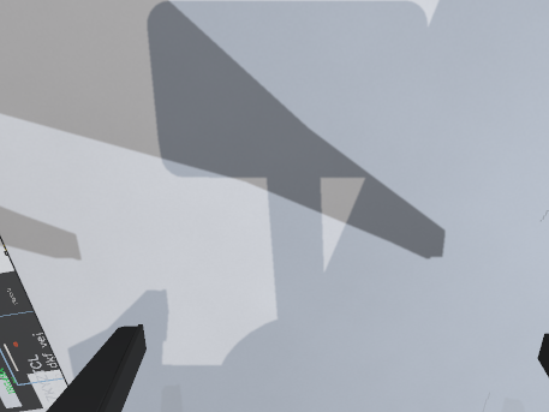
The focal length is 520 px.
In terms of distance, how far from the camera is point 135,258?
15.8cm

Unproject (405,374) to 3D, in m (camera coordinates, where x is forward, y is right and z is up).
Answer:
(0.173, 0.044, -0.056)

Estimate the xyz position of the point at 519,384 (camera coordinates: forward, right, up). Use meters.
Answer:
(0.173, 0.083, -0.060)

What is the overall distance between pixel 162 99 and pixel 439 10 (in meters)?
0.073

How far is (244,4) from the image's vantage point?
130 millimetres

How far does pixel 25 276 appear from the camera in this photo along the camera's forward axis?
0.528ft

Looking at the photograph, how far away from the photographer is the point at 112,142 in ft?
0.473

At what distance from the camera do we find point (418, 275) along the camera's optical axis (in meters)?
0.158

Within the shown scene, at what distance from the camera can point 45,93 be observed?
0.140 metres

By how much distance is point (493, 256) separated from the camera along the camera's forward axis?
0.155m

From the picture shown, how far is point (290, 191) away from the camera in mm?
148

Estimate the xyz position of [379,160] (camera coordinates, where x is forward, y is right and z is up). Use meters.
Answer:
(0.144, 0.029, 0.013)

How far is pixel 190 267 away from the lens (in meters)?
0.159
